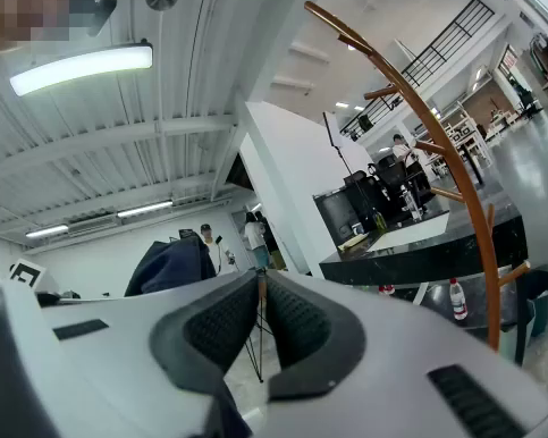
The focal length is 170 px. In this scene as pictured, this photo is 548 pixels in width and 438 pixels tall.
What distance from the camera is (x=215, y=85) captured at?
1563mm

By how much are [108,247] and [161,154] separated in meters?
2.982

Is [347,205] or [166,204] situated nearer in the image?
[347,205]

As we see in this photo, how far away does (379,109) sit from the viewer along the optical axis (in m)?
4.979

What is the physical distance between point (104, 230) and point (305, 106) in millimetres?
8522

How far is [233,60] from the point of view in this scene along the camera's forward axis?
1330 millimetres

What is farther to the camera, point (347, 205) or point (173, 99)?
point (347, 205)

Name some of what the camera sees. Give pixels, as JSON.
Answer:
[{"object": "cap", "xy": [205, 228]}]

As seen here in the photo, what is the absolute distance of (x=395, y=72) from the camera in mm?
263

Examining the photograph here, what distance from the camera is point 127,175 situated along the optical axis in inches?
92.83

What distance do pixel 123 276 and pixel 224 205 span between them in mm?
3147

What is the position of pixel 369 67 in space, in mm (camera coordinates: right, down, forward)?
(3592, -5178, 4270)

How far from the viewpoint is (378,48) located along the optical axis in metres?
3.572

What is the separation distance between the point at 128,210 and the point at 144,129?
228.5 cm

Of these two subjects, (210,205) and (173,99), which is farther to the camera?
(210,205)

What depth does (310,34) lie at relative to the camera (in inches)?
139.43

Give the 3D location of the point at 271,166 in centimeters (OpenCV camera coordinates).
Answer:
(-2.0, -55.0, 173.1)

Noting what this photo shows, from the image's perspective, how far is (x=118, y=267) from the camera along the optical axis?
3.209 meters
